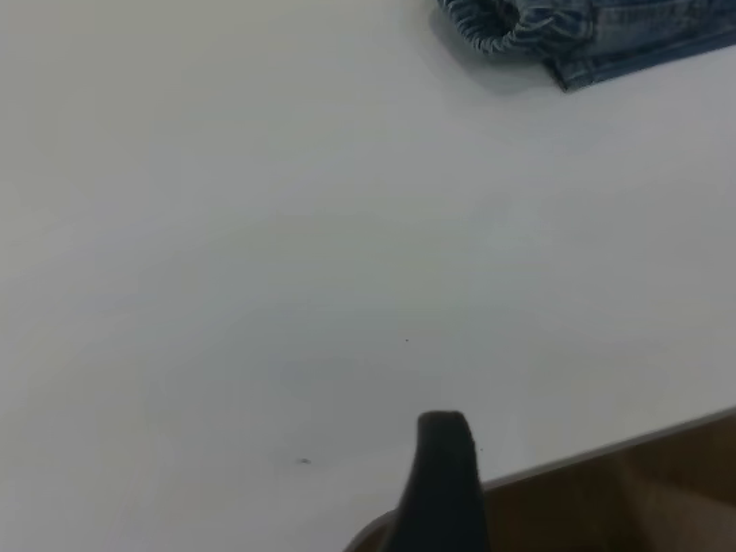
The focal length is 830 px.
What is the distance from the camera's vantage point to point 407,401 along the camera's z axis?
0.376 metres

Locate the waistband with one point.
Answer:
(503, 8)

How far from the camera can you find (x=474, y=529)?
0.094 meters

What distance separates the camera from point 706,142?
0.454 m

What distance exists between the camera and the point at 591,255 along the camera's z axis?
0.410 m
